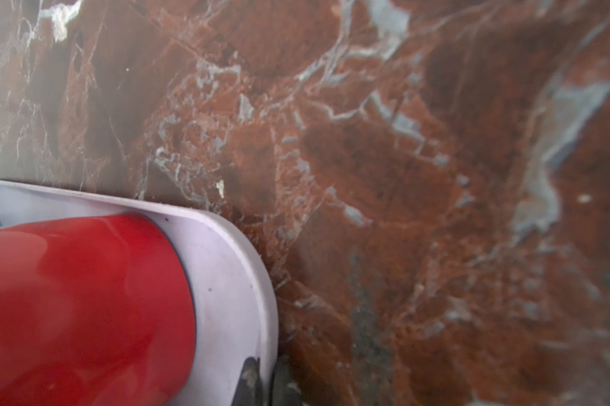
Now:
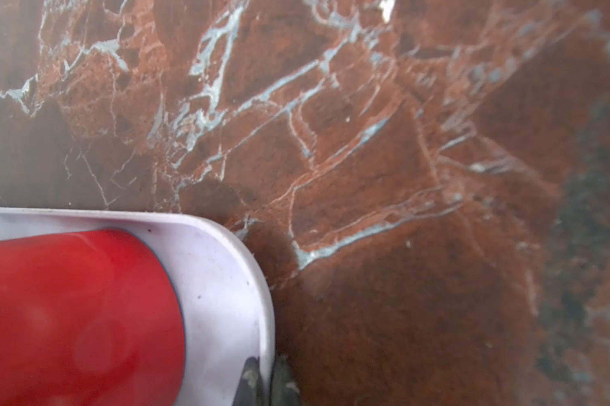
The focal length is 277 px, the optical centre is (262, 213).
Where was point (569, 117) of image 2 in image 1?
[338, 265]
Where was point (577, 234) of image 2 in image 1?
[368, 354]
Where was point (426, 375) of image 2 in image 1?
out of view
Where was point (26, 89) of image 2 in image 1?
hidden
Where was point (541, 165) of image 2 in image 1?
[333, 301]
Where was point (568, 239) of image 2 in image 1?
[364, 359]
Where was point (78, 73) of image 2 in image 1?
hidden
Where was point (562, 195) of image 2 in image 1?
[351, 324]
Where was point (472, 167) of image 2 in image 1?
[296, 304]
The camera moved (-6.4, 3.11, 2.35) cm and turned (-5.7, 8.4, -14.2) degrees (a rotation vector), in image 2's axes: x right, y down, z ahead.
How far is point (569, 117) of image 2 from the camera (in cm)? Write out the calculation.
Same point in image 1: (338, 265)
Lens distortion: small
Without the rotation = (338, 265) rotated by (5.7, -8.4, 14.2) degrees = (284, 248)
Disparity in x = 284 − 569 = -285 px
Pixels from centre = 284 − 262 = 22 px
Depth = (focal length × move right − pixels from centre × move ahead) / disparity = (277 × (-6.4) − 22 × 2.35) / (-285) = (-1772.8 − 51.7) / (-285) = -1824.5 / (-285) = 6.4 cm
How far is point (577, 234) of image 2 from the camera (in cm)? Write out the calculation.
Same point in image 1: (368, 354)
Lens distortion: small, but non-square pixels can throw off triangulation
Estimated depth ≈ 6.4 cm
